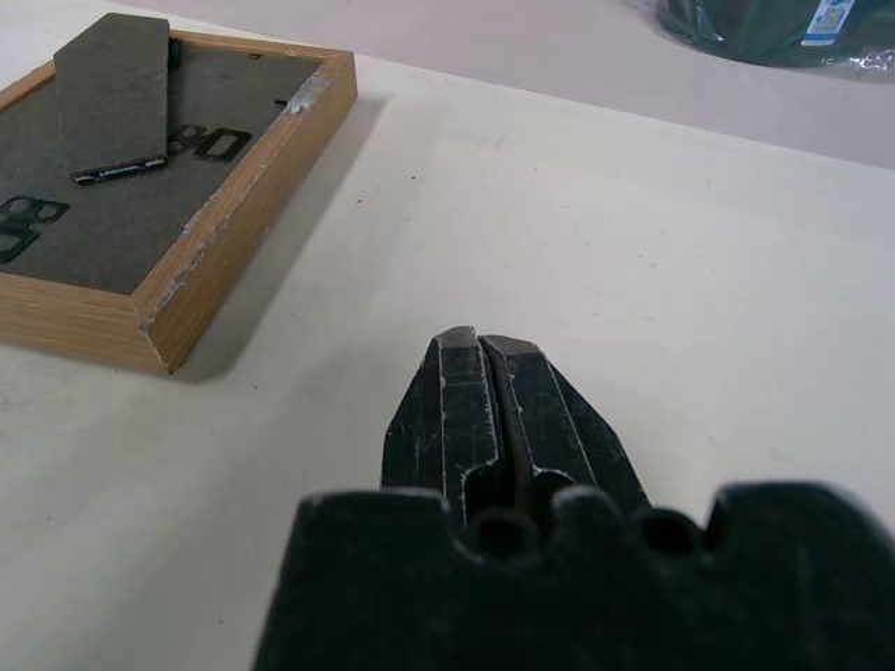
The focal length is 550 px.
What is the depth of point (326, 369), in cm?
14.4
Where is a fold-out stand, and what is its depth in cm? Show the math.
Position in the image: (108, 94)
Edge pixels: (56, 95), (167, 95)
Size in pixels = 167 - 56 = 111 px
Actual size ≈ 4.0 cm
Depth = focal length * actual size / size in pixels = 550 * 4.0 / 111 = 19.8 cm
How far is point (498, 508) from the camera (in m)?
0.067
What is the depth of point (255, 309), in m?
0.156
